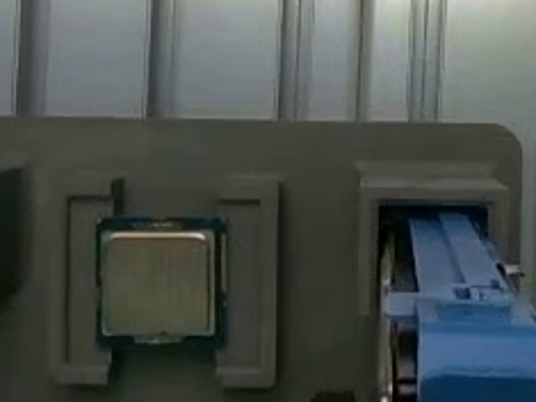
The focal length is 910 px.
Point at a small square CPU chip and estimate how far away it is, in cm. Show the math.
Pixel: (160, 272)
Edges: (159, 220), (159, 343)
Span in pixels = 343 - 220 = 123 px
True span ≈ 3.5 cm
Distance from the camera = focal length * true span / span in pixels = 910 * 3.5 / 123 = 25.9 cm
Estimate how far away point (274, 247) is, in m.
0.26
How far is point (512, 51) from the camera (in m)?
0.28
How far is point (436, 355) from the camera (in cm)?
12.4
